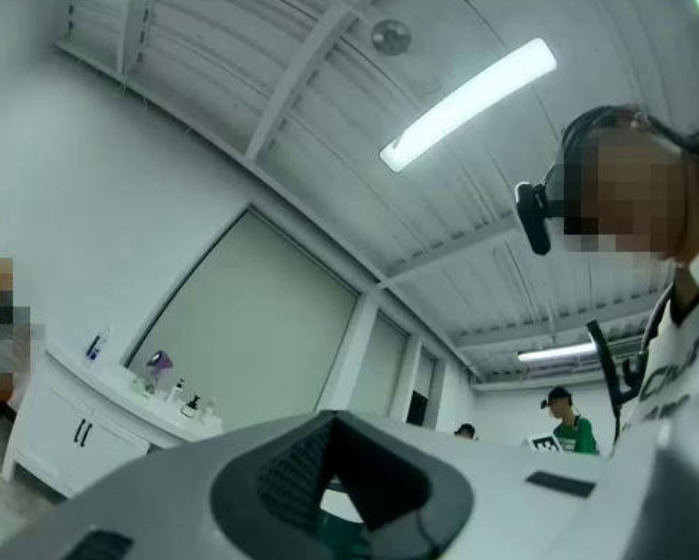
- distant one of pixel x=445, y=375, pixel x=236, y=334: pixel x=445, y=375
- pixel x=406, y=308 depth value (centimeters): 279
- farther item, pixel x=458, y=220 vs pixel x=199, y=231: pixel x=458, y=220
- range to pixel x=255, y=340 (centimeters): 164
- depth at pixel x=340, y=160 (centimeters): 176
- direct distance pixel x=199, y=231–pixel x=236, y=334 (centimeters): 87
